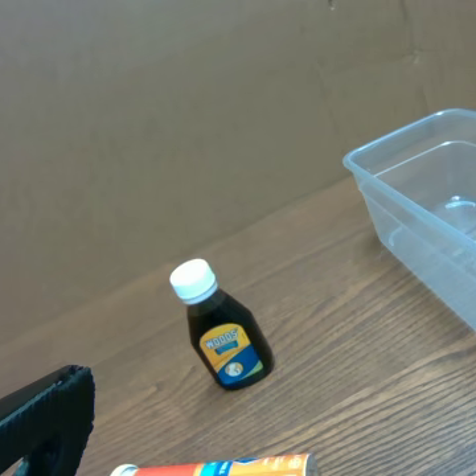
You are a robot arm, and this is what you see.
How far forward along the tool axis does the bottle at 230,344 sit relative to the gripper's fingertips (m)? 0.187 m
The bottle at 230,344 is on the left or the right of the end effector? left
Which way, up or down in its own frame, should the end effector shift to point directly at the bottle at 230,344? down
